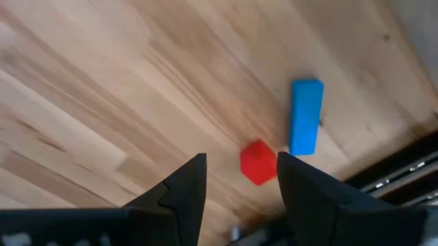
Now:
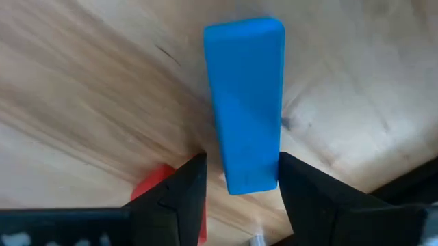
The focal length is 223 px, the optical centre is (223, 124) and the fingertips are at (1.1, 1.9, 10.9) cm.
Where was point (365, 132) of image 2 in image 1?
[358, 130]
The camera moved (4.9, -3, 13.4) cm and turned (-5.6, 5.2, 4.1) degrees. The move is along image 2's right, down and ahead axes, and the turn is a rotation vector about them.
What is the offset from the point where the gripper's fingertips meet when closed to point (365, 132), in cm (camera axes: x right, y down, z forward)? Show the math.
In image 1: (358, 130)
Lens distortion: small
With the camera's turn undone = (358, 130) rotated by (5.6, -5.2, -4.1) degrees = (332, 100)
Shift in x = 332 - 365 = -33 px
Pixels from centre = 332 - 223 = 109 px
Depth = (focal length × move right - pixels from centre × move ahead) / shift = (223 × 4.9 - 109 × 13.4) / (-33) = (1092.7 - 1460.6) / (-33) = -367.9 / (-33) = 11.1 cm
Right of the camera = (x - centre x) × depth / focal length = (365 - 223) × 11.1 / 223 = 7.1 cm
Down from the camera = (y - centre y) × depth / focal length = (132 - 124) × 11.1 / 223 = 0.4 cm
From the fingertips = (right, down, depth) - fingertips = (7.1, 0.4, 11.1) - (1.1, 1.9, 10.9) = (6.0, -1.5, 0.2) cm
Is that point where the fingertips would close? no
